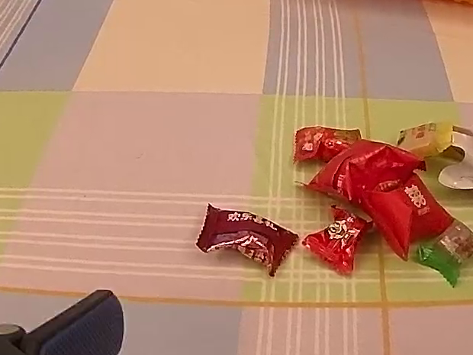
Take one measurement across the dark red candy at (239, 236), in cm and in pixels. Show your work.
Real size ≈ 4.9 cm
Opposite edges: (203, 223), (286, 253)
Apparent size = √((286 - 203)² + (253 - 223)²) = 88 px
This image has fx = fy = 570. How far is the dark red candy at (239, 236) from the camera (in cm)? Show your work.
Distance from the camera = focal length × real size / apparent size = 570 × 4.9 / 88 = 31.7 cm
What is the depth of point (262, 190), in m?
0.350
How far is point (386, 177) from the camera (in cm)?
32.4
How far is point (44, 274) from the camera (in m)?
0.292
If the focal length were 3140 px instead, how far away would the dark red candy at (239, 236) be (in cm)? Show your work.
Distance from the camera = focal length × real size / apparent size = 3140 × 4.9 / 88 = 174.8 cm
